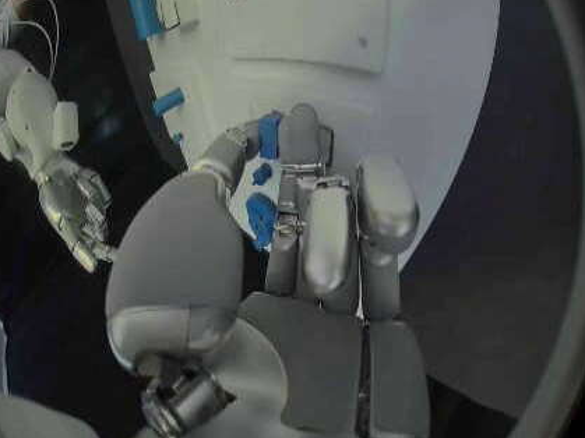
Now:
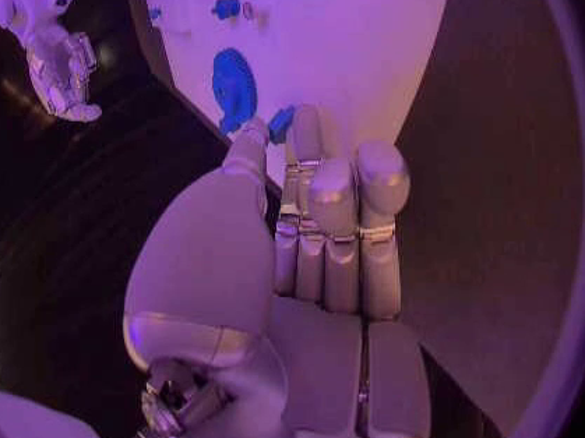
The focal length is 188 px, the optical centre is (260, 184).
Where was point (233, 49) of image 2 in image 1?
[265, 200]
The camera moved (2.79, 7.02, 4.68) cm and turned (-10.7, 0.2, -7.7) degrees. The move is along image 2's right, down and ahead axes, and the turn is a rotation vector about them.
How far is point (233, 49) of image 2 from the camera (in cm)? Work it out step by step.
In image 1: (265, 200)
Lens distortion: too large to triangulate
Depth by eye ~ 14.4 cm
